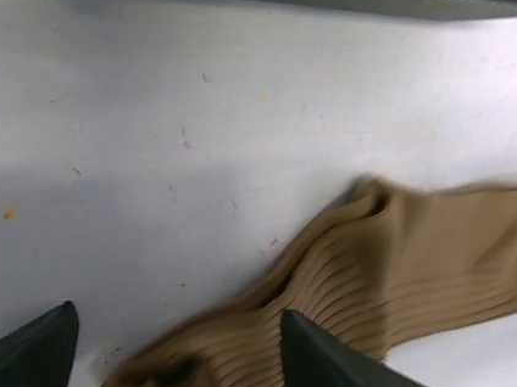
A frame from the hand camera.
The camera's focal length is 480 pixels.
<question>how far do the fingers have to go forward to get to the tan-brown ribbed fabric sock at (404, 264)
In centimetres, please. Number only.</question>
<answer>5.5</answer>
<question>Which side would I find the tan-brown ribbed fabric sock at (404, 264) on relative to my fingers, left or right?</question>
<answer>right</answer>
